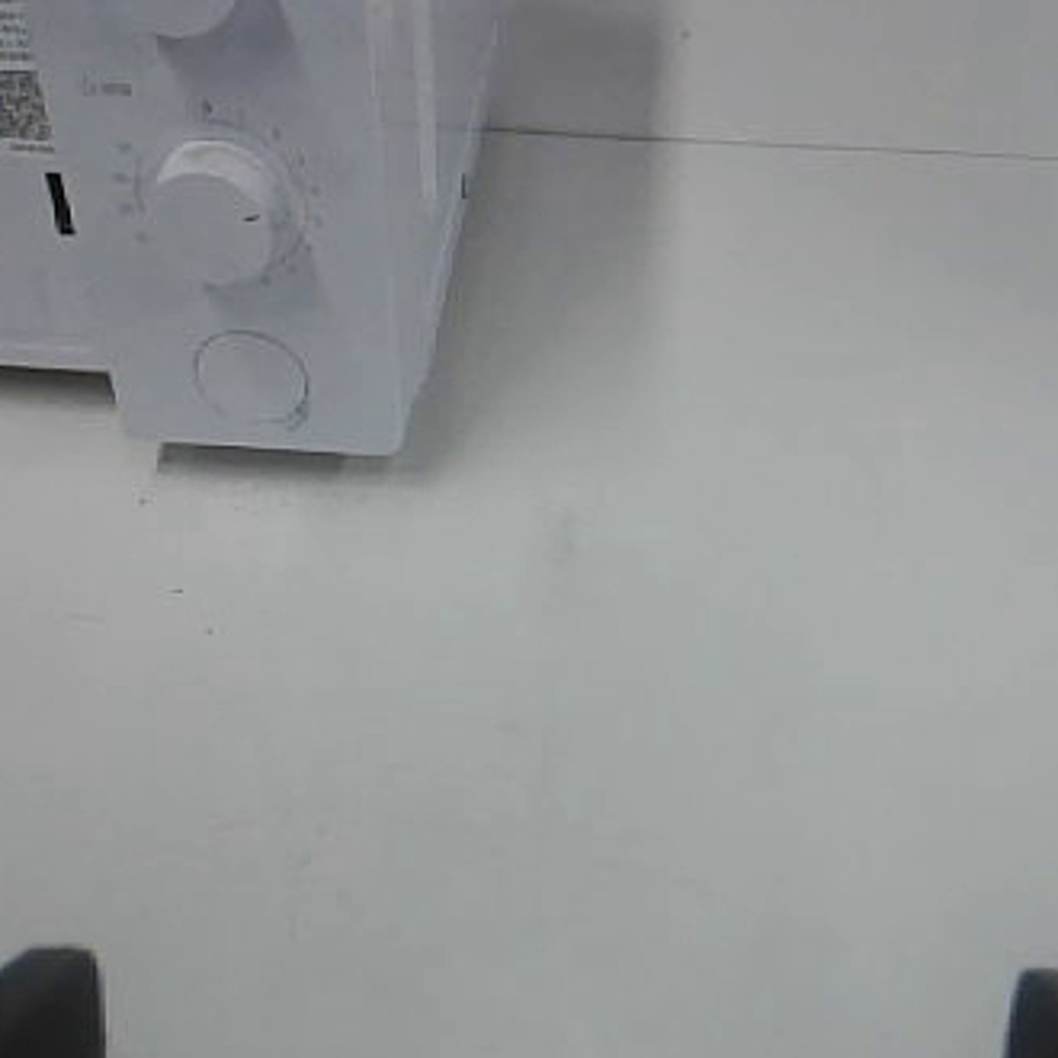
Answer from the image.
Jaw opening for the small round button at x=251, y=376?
34 millimeters or so.
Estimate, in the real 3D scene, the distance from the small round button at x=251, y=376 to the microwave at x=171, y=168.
~76 millimeters
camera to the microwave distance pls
Depth: 435 millimeters.
